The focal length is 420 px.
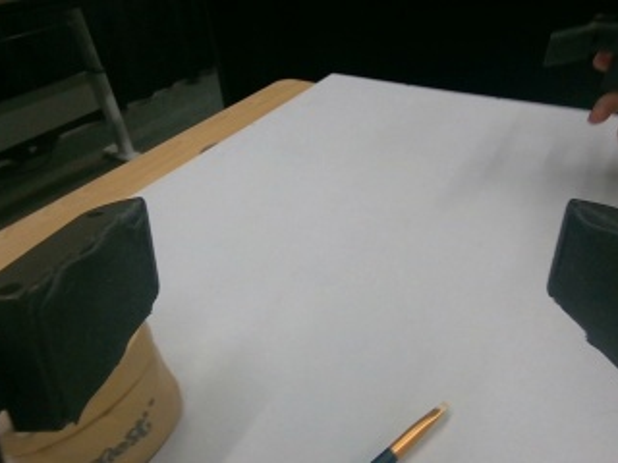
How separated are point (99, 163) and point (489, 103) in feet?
5.844

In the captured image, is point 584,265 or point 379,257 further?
point 379,257

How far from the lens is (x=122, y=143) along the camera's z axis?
1.802 m

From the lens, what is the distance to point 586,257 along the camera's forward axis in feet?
0.249

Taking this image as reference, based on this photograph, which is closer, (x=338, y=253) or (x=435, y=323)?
(x=435, y=323)

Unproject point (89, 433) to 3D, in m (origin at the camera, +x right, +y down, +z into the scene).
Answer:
(-0.091, 0.084, 0.175)

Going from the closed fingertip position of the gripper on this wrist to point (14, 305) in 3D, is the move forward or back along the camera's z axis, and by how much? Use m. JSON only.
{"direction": "back", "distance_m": 0.060}

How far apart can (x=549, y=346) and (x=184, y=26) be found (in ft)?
8.524

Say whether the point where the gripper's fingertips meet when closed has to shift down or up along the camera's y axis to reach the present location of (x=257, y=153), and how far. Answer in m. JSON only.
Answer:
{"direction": "up", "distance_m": 0.089}

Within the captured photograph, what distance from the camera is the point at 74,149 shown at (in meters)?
2.002

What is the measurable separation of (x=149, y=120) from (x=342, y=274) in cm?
213.7

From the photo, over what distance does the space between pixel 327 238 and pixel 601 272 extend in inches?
10.83

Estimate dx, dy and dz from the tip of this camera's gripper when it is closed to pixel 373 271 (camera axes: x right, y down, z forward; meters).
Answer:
(0.035, 0.027, 0.201)

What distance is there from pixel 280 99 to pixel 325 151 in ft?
0.708

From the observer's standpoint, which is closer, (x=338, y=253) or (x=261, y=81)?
(x=338, y=253)

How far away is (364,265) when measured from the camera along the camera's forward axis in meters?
0.318

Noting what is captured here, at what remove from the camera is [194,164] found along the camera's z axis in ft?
1.499

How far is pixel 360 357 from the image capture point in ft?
0.834

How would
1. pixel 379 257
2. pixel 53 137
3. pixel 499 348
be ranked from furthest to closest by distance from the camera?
pixel 53 137
pixel 379 257
pixel 499 348

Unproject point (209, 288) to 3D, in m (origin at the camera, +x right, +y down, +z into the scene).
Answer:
(-0.073, 0.042, 0.309)

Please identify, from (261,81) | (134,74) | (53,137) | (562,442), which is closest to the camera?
(562,442)

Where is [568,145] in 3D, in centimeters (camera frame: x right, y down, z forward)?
(27.7, -9.2, 43.6)

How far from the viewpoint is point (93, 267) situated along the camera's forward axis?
0.063 meters

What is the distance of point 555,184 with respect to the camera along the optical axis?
38.2cm

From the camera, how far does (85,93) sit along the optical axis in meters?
1.631

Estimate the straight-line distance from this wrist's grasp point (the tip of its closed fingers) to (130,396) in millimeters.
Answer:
138
